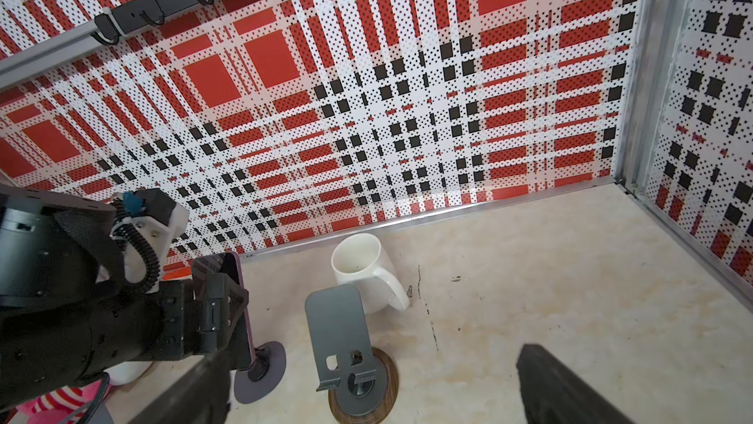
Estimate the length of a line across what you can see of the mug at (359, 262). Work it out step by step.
Physical span ≈ 11.6 cm
Edges: (347, 237), (381, 308)
Span in pixels = sqrt((381 - 347)^2 + (308 - 237)^2) = 79 px
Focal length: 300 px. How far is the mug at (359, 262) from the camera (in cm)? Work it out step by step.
Depth = focal length * physical span / span in pixels = 300 * 11.6 / 79 = 44.1 cm
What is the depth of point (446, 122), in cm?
54.6
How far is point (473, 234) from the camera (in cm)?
53.1
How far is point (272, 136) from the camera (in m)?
0.57
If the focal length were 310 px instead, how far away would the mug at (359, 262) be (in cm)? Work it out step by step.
Depth = focal length * physical span / span in pixels = 310 * 11.6 / 79 = 45.5 cm
